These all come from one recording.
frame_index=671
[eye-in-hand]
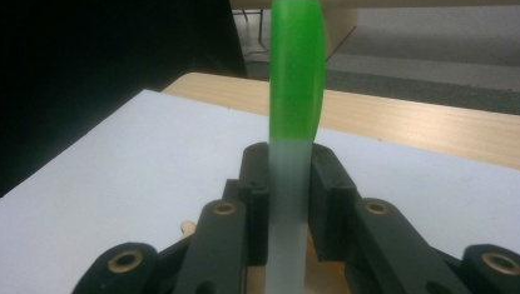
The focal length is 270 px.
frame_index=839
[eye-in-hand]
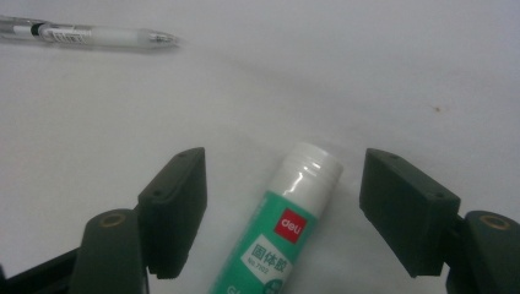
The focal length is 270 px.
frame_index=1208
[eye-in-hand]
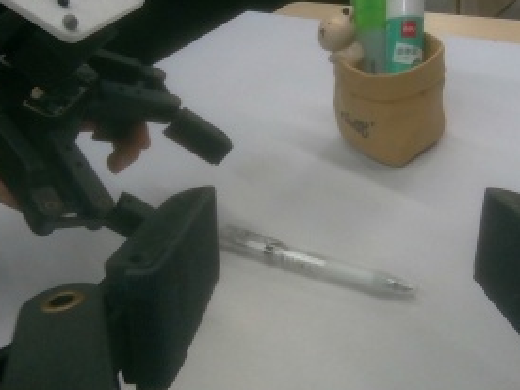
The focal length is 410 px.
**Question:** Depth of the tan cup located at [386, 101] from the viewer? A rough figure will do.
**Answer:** About 25 centimeters.

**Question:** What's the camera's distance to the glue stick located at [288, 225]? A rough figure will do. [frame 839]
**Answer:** It's roughly 10 centimeters from the lens.

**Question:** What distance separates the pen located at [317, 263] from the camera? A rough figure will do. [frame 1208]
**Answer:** About 25 centimeters from the camera.

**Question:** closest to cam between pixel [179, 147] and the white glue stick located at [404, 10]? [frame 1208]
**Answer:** Going with the white glue stick located at [404, 10].

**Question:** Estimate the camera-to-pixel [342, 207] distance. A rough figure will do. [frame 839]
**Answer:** About 13 centimeters.

